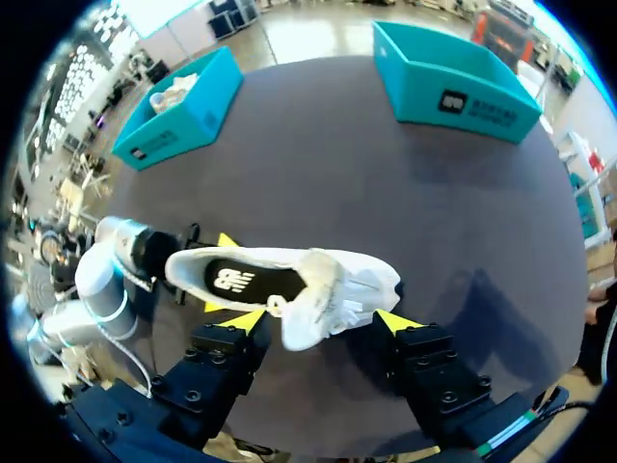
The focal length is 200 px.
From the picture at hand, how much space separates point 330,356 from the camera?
0.256m

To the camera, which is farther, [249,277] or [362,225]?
[362,225]

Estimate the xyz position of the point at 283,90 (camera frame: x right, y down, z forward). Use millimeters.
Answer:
(-96, -370, 408)

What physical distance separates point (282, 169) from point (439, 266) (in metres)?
0.303

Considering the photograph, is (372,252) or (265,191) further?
(265,191)

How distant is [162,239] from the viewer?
0.230 metres

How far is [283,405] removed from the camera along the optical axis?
9.45 inches

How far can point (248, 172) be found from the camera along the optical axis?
0.350 metres

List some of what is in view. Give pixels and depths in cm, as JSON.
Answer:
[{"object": "dark insole", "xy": [232, 280], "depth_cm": 26.1}]

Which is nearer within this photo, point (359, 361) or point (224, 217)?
point (359, 361)

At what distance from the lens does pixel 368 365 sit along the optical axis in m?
0.245

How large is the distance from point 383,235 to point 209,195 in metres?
0.328

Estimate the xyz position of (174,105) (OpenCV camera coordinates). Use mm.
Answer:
(-297, -264, 259)

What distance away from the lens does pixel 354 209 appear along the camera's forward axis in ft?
1.000

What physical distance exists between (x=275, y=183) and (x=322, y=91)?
269 millimetres

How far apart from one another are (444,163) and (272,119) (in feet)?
1.190

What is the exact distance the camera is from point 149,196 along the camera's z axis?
391 mm

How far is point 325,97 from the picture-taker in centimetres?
37.9
